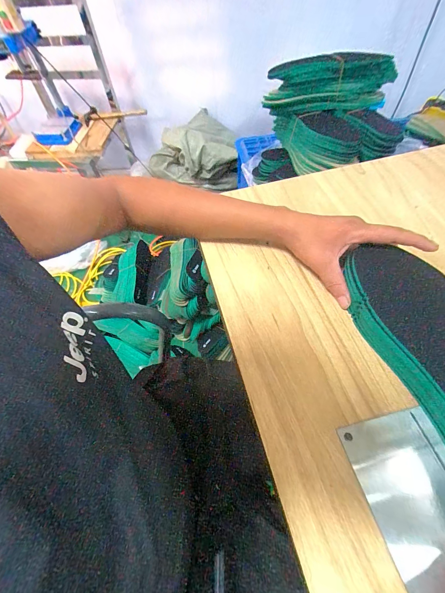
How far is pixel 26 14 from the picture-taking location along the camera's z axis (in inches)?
41.90

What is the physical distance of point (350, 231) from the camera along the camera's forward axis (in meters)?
0.29

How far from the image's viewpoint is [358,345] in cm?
28.9

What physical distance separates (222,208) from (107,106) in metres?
1.34

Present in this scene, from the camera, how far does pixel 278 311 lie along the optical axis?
0.32m

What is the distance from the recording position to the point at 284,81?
63.7 cm

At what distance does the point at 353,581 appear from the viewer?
19.4 cm

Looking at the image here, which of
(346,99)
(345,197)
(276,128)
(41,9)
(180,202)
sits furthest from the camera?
(41,9)

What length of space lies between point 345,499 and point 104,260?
1354 mm

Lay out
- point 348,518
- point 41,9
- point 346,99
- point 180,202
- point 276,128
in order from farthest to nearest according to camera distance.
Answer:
point 41,9
point 276,128
point 346,99
point 180,202
point 348,518

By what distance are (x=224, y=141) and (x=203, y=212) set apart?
40.76 inches

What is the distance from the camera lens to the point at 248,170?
804 millimetres

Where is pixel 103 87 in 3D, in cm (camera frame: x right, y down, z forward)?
(-53.8, -94.5, 120.7)

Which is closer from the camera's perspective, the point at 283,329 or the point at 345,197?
the point at 283,329

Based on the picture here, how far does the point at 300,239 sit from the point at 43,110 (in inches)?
70.24

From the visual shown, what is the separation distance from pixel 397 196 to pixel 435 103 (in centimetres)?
86.7

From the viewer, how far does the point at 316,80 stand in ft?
2.03

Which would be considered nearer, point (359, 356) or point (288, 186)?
point (359, 356)

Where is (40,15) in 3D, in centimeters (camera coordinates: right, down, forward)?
(-72.3, -111.3, 105.7)

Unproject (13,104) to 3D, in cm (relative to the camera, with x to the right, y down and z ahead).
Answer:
(-109.5, -100.2, 139.6)

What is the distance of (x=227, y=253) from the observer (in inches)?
14.62

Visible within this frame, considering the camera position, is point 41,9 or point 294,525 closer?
point 294,525

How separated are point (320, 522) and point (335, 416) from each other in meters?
0.08
